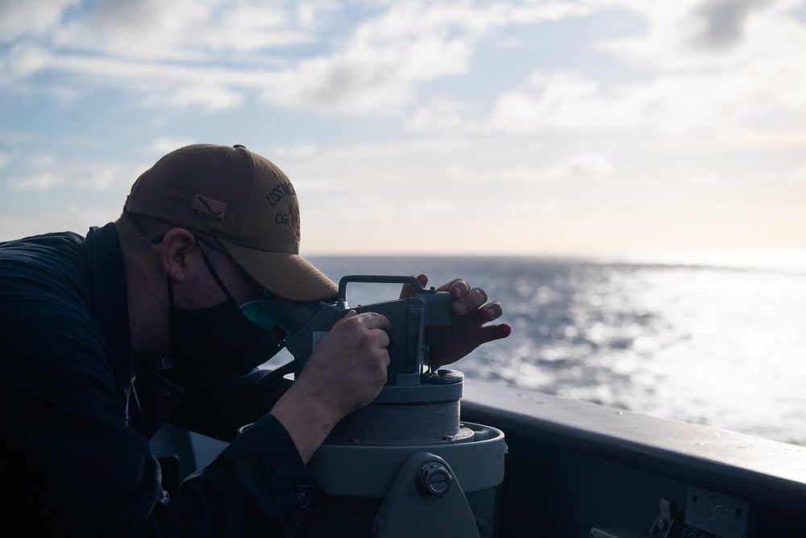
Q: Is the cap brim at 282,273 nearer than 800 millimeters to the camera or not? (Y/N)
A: N
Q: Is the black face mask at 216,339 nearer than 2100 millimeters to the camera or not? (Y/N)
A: Y
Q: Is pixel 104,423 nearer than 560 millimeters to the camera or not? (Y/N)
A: N
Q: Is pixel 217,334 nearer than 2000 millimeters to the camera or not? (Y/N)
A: Y
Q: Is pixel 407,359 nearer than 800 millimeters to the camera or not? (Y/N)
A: N
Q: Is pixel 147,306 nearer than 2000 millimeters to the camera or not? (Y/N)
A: Y
